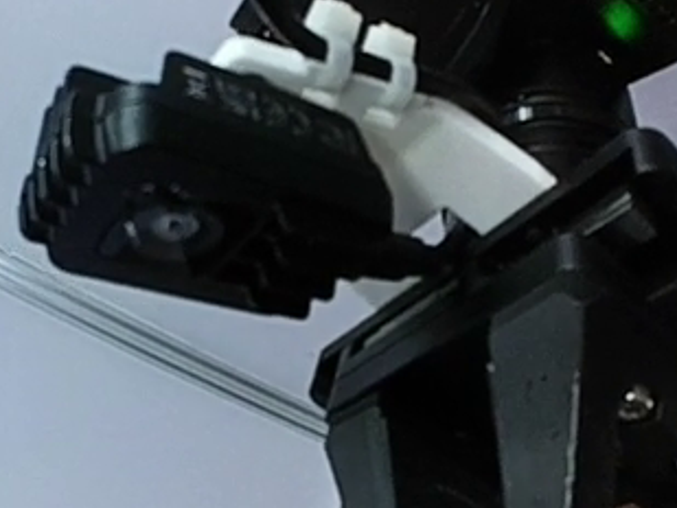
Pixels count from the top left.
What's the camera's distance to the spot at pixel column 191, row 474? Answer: 840 mm
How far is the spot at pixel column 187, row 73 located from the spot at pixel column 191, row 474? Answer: 808 mm
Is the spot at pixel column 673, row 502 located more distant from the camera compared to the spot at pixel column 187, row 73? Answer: Yes
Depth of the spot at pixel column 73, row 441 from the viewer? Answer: 783 mm
